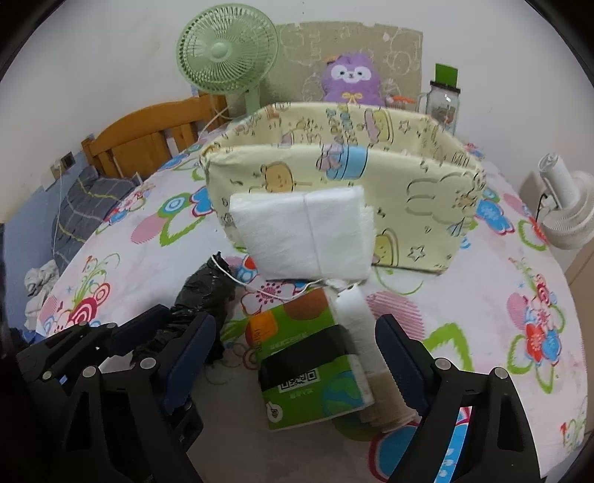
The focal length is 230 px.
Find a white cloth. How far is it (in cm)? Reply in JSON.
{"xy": [314, 235], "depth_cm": 13.5}
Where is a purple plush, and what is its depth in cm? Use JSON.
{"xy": [349, 79], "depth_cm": 38.4}
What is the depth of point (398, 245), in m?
0.158
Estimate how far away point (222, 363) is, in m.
0.140
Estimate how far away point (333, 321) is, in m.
0.118
